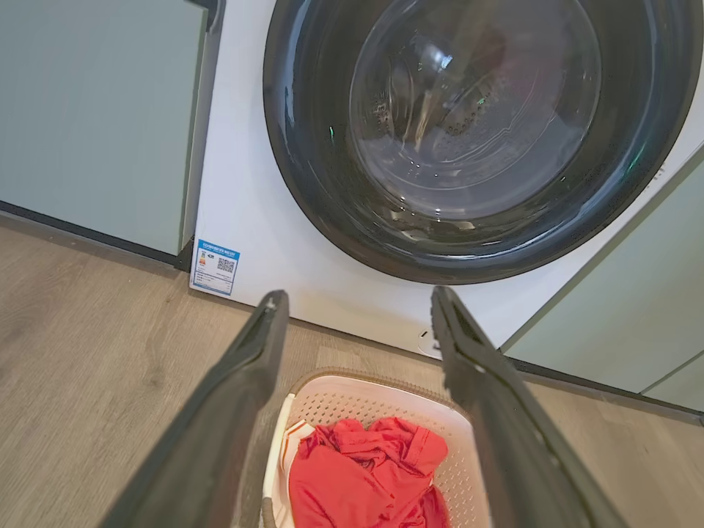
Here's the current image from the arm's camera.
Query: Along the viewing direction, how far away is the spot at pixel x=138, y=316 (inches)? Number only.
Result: 24
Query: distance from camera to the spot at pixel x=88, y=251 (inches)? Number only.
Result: 26
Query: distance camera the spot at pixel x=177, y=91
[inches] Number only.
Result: 17
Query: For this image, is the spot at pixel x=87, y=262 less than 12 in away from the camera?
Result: no
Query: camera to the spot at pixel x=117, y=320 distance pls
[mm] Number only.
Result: 596
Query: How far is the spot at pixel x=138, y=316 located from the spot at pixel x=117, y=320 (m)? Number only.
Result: 0.03
